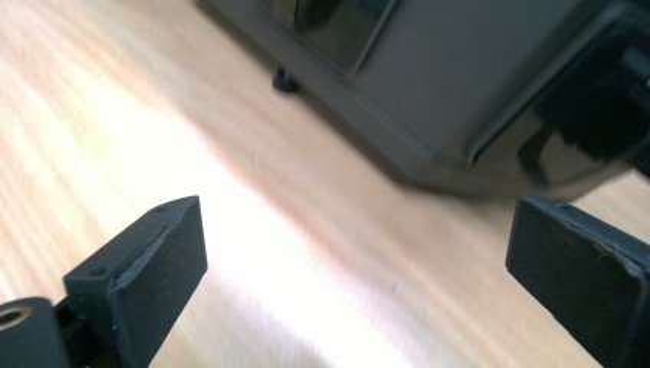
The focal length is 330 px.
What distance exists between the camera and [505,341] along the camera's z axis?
0.170m

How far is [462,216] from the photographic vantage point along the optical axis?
221 millimetres

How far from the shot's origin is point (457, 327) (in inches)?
6.45

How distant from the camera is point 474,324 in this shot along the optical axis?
0.554 feet

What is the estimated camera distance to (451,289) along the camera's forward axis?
17.8cm

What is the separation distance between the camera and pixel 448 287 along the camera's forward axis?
178mm

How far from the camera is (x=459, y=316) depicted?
0.553 feet
